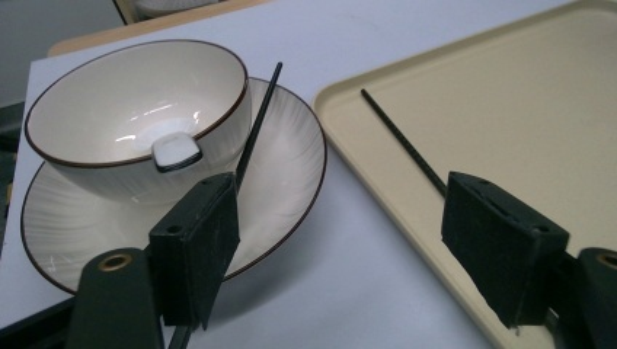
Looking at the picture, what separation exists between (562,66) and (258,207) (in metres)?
0.304

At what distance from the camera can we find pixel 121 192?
0.152 meters

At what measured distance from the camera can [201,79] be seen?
0.213m

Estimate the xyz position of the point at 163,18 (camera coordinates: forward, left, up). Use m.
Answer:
(0.438, 0.201, 0.218)

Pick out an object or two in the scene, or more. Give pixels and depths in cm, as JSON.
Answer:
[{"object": "plate", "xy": [287, 154], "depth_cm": 22.2}, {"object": "bowl", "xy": [137, 109], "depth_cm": 21.1}, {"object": "tray chopstick", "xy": [400, 137], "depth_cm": 23.4}, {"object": "spoon", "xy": [176, 151], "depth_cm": 11.9}]

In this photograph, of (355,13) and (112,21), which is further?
(112,21)

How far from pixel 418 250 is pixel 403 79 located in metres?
0.172

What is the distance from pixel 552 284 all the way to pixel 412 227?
12.1 centimetres

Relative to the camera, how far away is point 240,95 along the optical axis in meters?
0.166

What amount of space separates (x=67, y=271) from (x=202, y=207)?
5.22 inches

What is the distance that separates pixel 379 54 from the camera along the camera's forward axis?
1.041 feet

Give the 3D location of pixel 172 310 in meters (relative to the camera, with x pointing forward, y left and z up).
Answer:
(0.069, 0.030, -0.030)

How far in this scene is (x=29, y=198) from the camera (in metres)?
0.181

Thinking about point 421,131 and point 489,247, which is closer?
point 489,247

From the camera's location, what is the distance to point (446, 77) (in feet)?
0.930

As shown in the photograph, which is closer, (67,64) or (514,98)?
(514,98)

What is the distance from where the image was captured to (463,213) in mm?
87

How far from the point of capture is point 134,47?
7.97 inches
